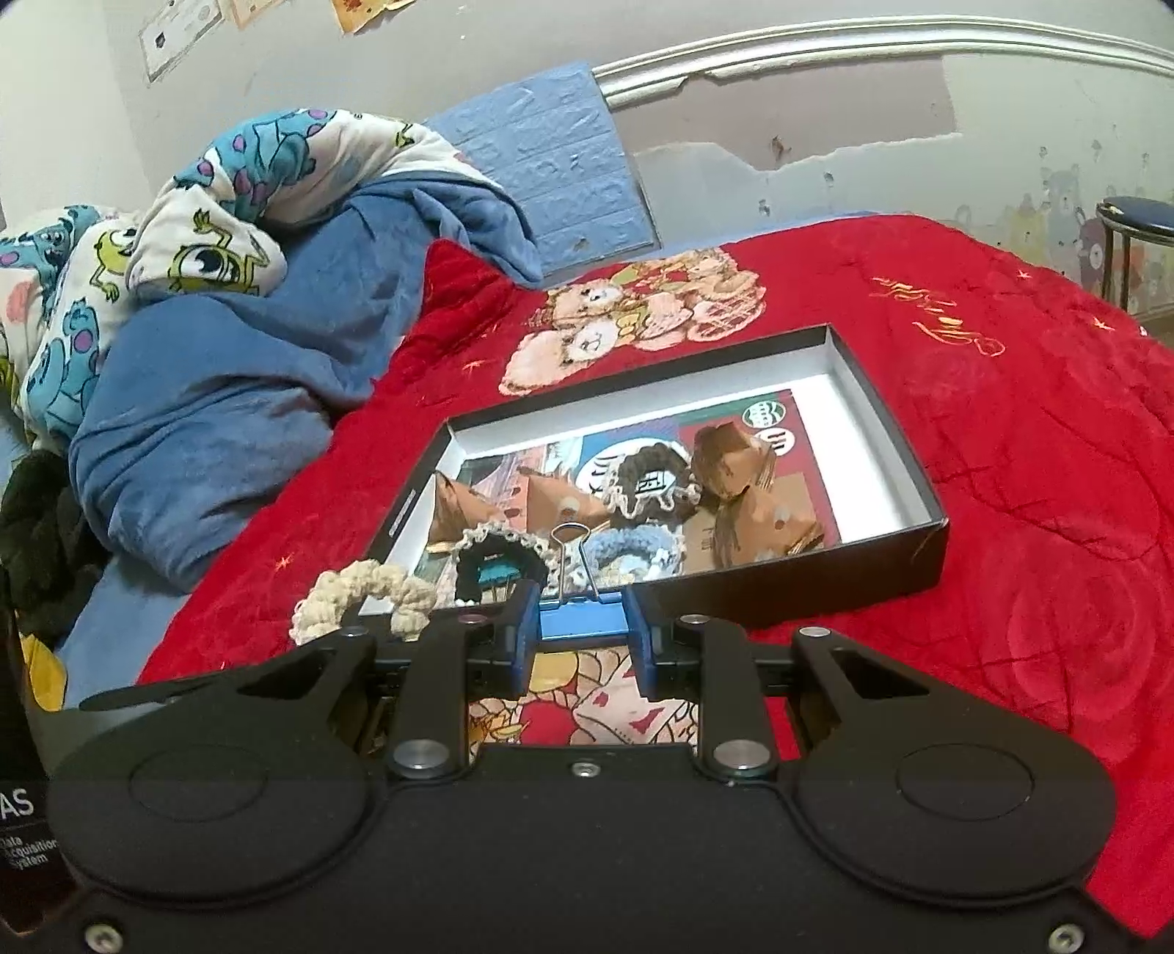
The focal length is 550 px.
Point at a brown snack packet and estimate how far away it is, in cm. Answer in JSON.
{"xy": [731, 461], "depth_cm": 27.8}
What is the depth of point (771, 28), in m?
0.734
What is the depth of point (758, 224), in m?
0.952
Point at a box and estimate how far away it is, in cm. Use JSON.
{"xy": [850, 475], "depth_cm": 28.1}
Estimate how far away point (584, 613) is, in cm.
13.1
